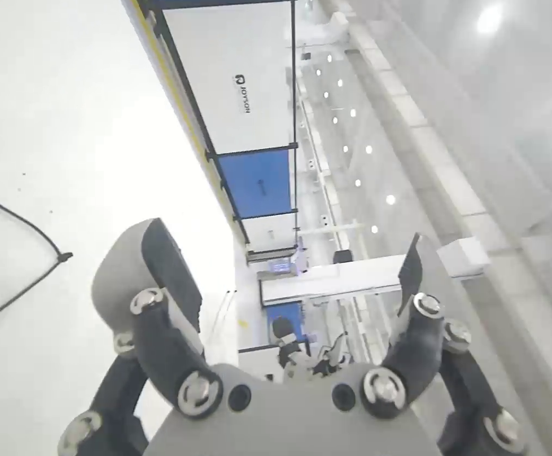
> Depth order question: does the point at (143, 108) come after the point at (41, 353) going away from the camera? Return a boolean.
true
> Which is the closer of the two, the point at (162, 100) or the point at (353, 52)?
The point at (162, 100), it seems.
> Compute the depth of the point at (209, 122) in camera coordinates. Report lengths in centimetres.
Around 236.3 centimetres.
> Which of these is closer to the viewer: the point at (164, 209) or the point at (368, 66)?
Should be the point at (164, 209).
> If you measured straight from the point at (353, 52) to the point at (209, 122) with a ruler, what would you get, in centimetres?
Somewhere around 497.2 centimetres.
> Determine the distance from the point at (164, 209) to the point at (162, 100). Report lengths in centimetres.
Roughly 17.9 centimetres.
